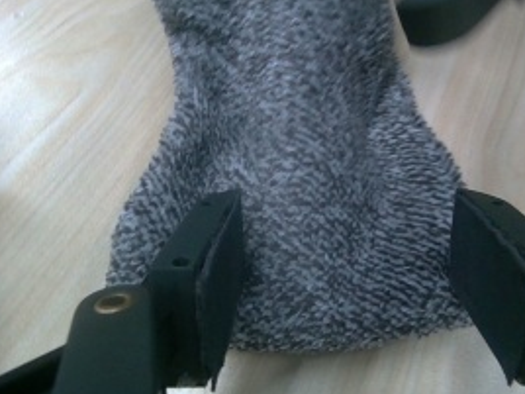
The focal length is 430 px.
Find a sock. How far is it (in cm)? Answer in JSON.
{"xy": [304, 138], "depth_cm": 10.4}
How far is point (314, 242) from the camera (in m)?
0.098
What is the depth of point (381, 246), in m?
0.104
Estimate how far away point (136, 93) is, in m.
0.158
